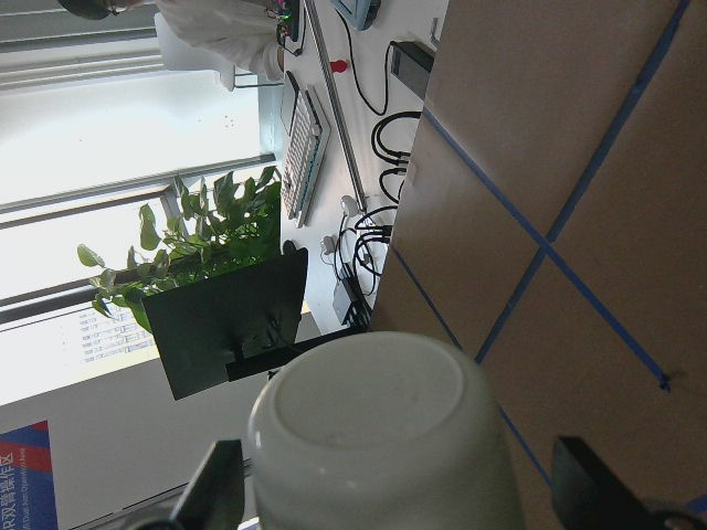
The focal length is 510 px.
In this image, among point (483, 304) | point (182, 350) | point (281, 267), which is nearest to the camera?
point (483, 304)

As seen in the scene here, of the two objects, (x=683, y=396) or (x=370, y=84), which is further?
(x=370, y=84)

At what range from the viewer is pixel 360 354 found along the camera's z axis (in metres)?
0.141

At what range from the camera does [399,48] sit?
0.727 meters

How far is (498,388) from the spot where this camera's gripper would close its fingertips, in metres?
0.508

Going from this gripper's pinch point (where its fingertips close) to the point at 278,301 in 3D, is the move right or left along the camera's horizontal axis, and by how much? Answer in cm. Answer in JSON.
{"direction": "left", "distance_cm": 17.5}

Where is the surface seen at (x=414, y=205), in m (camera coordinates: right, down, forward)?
(0.081, -0.081, 0.703)

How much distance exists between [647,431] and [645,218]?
189mm

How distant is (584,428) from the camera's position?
1.682 feet

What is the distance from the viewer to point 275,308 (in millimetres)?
1108

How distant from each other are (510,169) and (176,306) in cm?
67.4

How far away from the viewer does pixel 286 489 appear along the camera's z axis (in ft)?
0.391

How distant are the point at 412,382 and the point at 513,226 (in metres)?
0.433

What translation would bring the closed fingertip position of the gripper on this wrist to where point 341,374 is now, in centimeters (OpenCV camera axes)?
(-1.5, -2.9, -2.5)

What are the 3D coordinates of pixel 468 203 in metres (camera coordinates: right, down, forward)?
(0.130, -0.070, 0.590)

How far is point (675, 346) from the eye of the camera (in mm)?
395

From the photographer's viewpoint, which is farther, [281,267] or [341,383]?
[281,267]

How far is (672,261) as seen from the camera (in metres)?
0.379

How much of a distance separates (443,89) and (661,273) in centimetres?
30.7

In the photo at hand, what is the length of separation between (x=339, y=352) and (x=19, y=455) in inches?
107.43

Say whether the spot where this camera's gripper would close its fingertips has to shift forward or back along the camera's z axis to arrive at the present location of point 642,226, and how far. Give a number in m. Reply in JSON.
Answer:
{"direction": "forward", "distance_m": 0.234}

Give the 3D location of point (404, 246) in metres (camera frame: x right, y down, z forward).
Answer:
(0.073, -0.027, 0.762)

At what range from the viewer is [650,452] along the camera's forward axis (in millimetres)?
445

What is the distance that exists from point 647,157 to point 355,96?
2.125ft

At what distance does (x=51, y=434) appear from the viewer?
7.691 feet

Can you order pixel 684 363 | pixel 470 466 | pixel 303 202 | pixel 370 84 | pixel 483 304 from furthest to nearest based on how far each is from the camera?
pixel 303 202 → pixel 370 84 → pixel 483 304 → pixel 684 363 → pixel 470 466

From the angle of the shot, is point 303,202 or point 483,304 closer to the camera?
point 483,304
